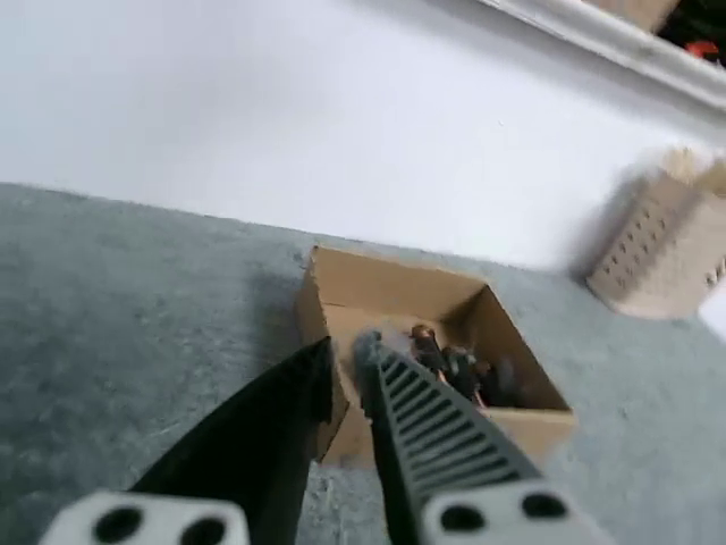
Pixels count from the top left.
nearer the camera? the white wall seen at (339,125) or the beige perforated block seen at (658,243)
white wall
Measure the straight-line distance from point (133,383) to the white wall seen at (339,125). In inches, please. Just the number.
10.9
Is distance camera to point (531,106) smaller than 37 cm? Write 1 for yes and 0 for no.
0
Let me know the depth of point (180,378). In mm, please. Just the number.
303
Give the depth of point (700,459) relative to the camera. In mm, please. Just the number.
413
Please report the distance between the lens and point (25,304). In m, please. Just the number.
0.309
